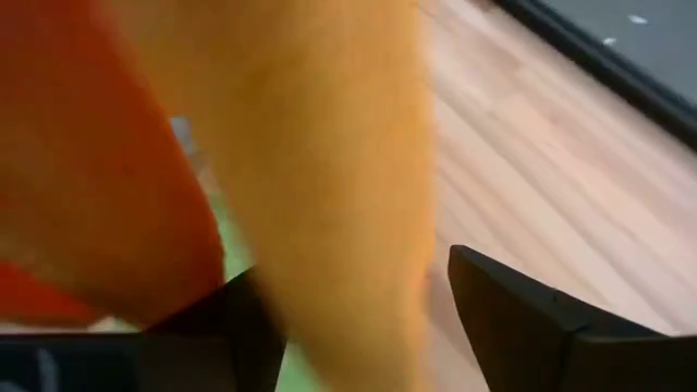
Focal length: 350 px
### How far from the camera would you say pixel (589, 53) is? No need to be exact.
34 cm, roughly.

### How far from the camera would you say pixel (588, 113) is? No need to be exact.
33 cm, roughly.

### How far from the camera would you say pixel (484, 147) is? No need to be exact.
32 cm, roughly.

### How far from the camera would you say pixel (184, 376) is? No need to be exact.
5 cm, roughly.

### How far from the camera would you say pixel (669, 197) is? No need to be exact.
29 cm, roughly.

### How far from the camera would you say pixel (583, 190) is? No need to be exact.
30 cm, roughly.

